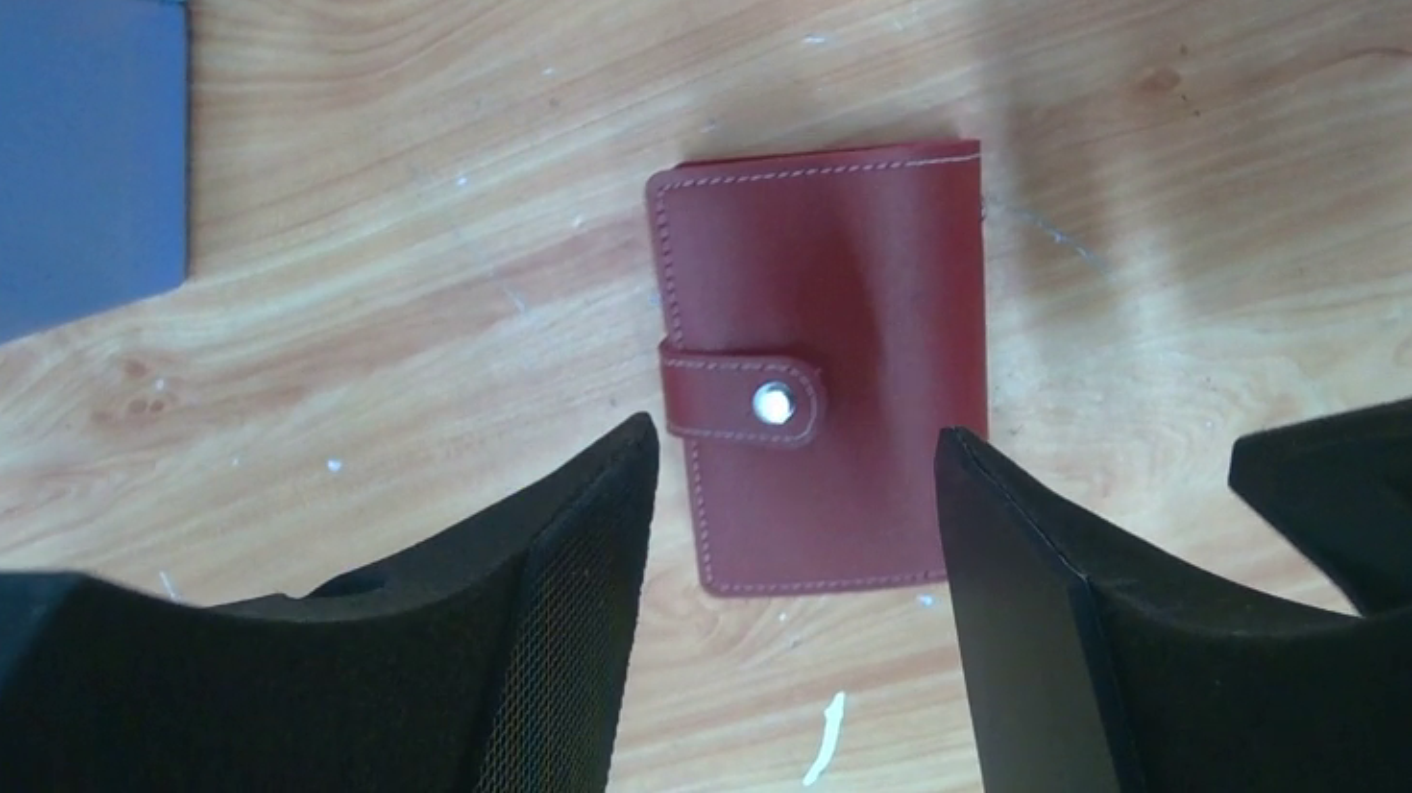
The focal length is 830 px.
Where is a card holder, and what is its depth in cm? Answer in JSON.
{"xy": [817, 244], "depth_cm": 18.1}
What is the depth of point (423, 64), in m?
0.20
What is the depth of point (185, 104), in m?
0.20
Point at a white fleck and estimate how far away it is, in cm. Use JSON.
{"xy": [838, 701], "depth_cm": 24.1}
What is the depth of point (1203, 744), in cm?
5.5
